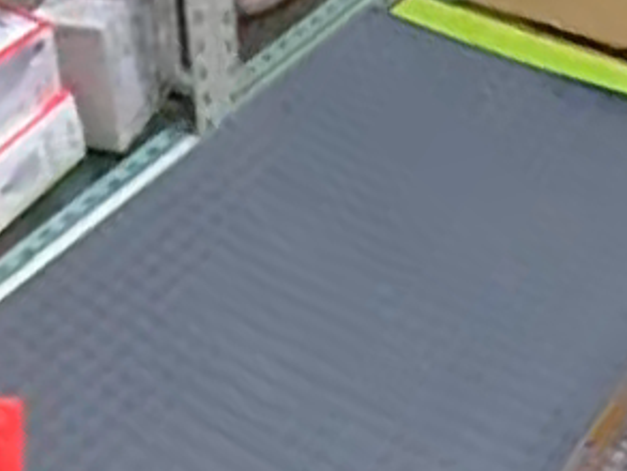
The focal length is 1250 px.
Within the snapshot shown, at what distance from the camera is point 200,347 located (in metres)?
1.234

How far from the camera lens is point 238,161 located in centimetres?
121.7

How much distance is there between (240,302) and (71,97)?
357 mm

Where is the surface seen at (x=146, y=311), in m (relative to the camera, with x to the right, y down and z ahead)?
(-0.166, 0.076, 1.233)

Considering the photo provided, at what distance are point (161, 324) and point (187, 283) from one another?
0.048 meters

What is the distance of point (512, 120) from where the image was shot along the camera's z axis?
114.5 cm

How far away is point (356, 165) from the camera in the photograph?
1219 mm

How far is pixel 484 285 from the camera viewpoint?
48.87 inches

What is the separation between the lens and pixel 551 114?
112.8 centimetres

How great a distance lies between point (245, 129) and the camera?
1.204 meters

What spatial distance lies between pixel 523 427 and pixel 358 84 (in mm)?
387

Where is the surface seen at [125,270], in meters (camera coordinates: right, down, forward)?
(-0.187, 0.035, 1.235)

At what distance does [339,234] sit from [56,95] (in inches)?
15.12

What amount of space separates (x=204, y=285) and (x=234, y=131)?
0.157 metres

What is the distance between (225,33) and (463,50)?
234mm

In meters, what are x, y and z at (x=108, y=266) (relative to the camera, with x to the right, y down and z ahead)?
(-0.204, 0.031, 1.234)

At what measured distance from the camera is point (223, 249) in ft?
4.083

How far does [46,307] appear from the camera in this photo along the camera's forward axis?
1203 millimetres
